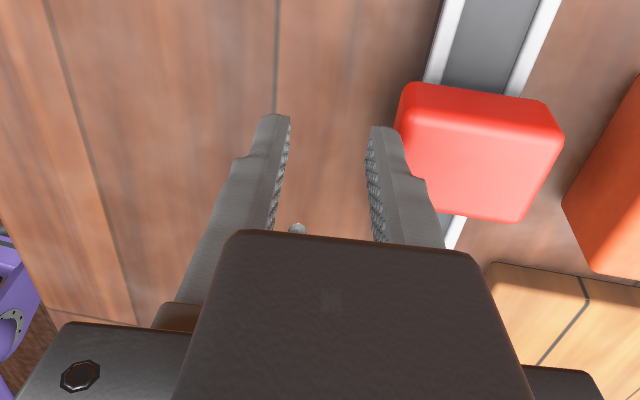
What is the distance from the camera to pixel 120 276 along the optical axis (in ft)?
1.25

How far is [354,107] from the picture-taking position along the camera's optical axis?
24.3cm

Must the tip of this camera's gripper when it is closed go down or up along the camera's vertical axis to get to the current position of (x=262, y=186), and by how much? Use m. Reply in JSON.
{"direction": "down", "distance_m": 0.020}

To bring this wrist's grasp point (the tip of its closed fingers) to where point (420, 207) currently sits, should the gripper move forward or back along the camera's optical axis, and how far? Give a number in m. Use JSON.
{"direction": "back", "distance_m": 0.050}

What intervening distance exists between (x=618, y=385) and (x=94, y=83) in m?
0.43

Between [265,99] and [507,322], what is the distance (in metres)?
0.23

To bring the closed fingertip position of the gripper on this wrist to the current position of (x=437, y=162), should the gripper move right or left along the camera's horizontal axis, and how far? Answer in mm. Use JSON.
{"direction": "right", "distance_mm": 46}

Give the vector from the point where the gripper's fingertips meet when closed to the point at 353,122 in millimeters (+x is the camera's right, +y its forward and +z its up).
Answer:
(16, 83, 22)

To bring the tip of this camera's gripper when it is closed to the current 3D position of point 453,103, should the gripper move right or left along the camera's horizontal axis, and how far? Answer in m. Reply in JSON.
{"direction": "right", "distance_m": 0.051}

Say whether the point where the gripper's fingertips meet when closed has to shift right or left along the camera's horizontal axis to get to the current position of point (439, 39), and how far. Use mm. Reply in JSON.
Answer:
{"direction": "right", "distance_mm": 49}

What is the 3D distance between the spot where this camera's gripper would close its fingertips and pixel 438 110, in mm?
45

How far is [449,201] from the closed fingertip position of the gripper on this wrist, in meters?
0.06

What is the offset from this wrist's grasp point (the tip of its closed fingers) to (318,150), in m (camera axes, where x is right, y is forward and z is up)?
(-0.004, 0.098, 0.007)

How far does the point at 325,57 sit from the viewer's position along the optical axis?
22.8 centimetres

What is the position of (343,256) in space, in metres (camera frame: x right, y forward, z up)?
(0.003, 0.048, -0.006)

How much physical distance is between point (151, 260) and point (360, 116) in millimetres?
225

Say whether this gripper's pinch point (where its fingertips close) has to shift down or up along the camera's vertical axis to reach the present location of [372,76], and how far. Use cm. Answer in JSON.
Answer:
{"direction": "up", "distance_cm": 4.4}

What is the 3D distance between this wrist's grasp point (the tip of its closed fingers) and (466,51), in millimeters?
78

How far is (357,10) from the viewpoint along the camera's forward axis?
0.21 metres

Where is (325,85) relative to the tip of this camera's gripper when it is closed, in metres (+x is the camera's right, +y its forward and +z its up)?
(0.000, 0.071, 0.041)
